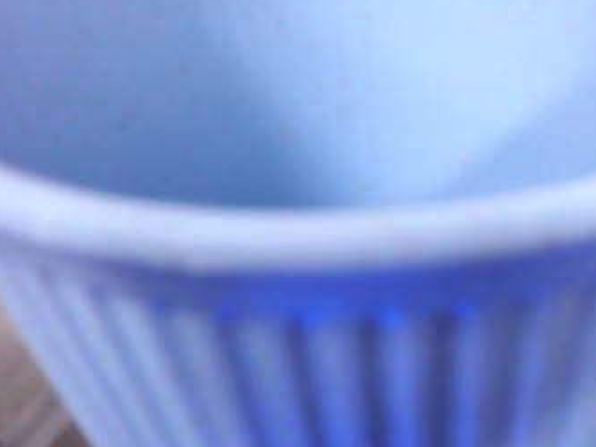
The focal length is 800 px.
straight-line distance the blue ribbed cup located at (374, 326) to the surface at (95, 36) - 6.6 centimetres.
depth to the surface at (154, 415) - 6.2 centimetres.
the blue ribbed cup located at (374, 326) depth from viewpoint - 5.1 centimetres.
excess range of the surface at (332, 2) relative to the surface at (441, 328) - 6.4 centimetres.
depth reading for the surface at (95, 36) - 10.3 centimetres.
